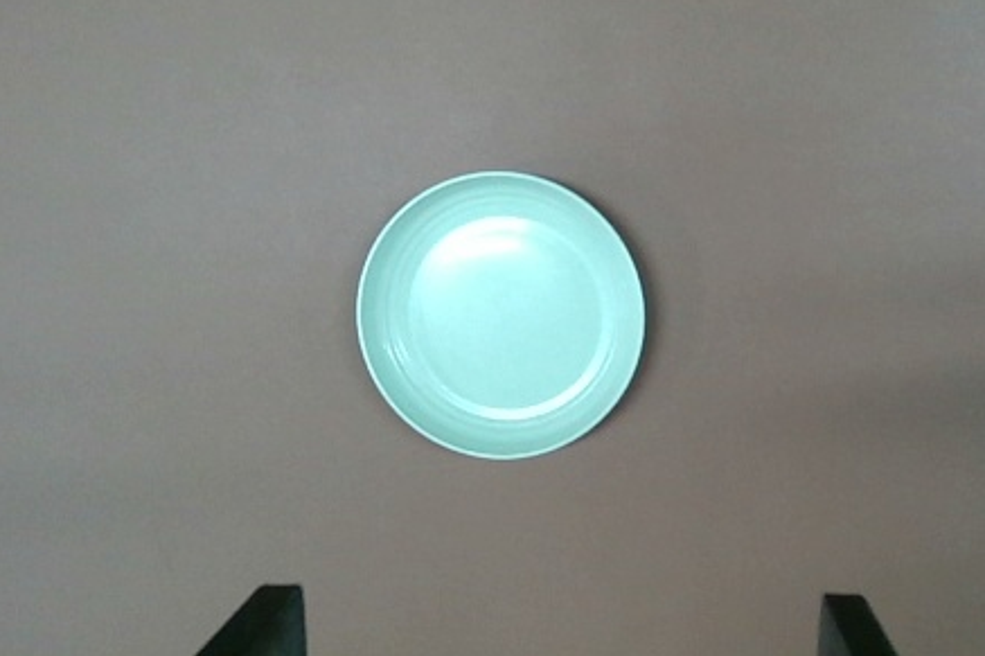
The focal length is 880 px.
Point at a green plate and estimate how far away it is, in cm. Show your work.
Position in the image: (501, 314)
Endpoints: (398, 212), (603, 418)
Apparent span = sqrt((603 - 398)**2 + (418 - 212)**2) = 291 px
Real span ~ 20.1 cm
Depth = focal length * real span / apparent span = 880 * 20.1 / 291 = 60.8 cm
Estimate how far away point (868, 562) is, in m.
0.64
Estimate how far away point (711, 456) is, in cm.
63.2
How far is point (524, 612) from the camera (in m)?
0.65
